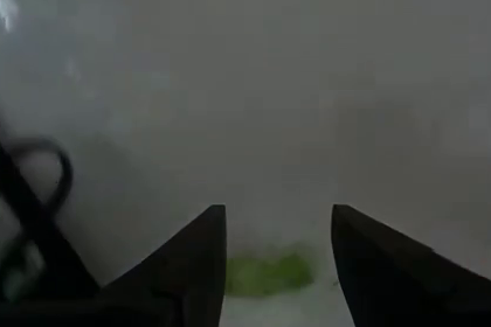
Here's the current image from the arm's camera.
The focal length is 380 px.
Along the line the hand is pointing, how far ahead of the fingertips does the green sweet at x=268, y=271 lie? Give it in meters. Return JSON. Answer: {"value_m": 0.050}
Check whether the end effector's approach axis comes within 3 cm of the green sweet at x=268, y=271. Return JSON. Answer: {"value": false}
